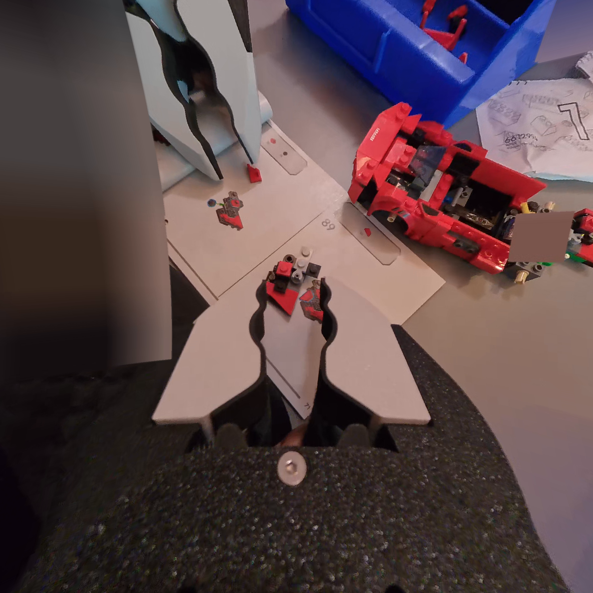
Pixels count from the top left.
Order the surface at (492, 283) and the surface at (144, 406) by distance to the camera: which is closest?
Between the surface at (144, 406) and the surface at (492, 283), the nearer to the camera turns out to be the surface at (144, 406).
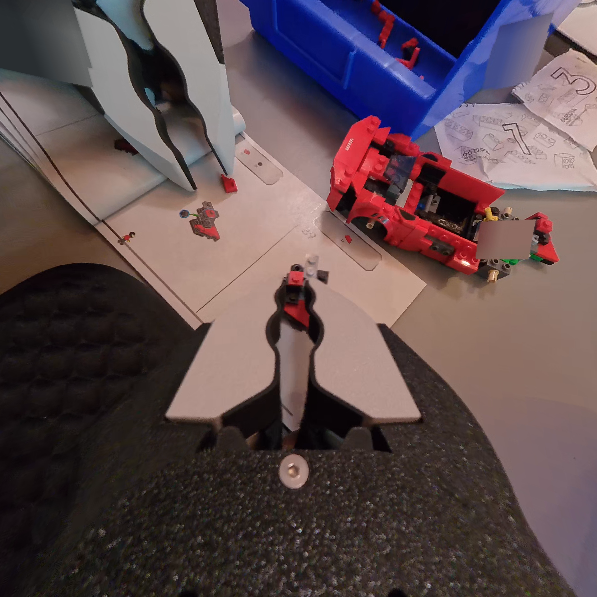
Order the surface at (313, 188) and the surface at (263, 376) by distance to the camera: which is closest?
Between the surface at (263, 376) and the surface at (313, 188), the nearer to the camera turns out to be the surface at (263, 376).
